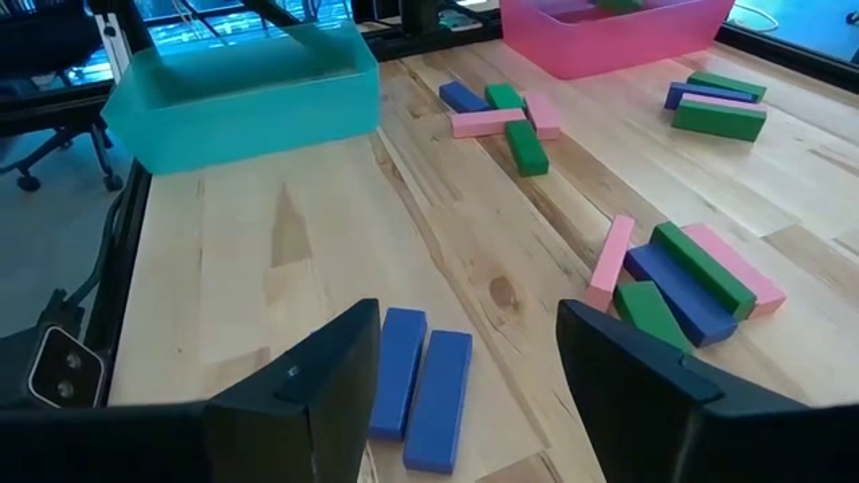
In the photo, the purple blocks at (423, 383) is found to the left of the gripper.
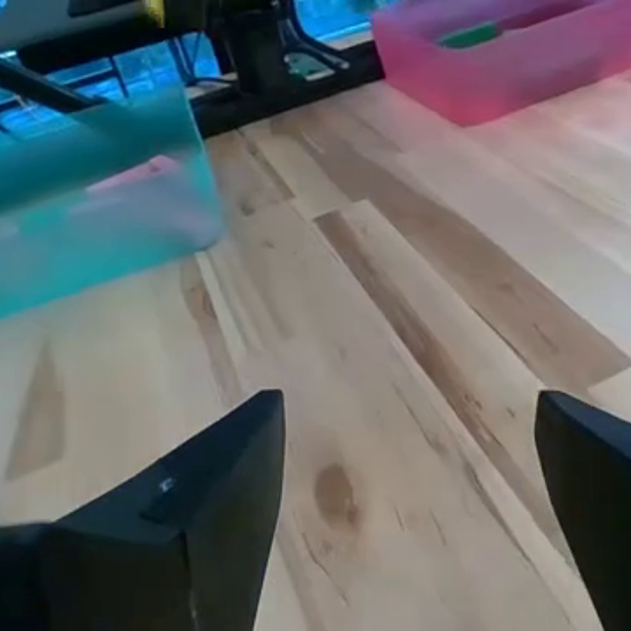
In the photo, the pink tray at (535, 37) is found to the right of the gripper.
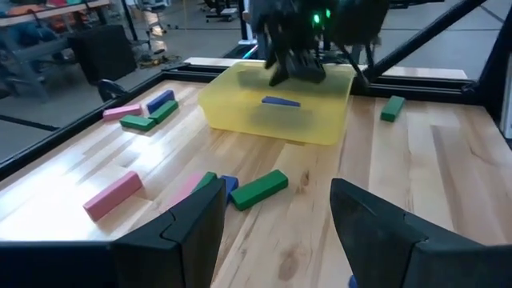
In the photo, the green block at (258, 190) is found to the left of the gripper.
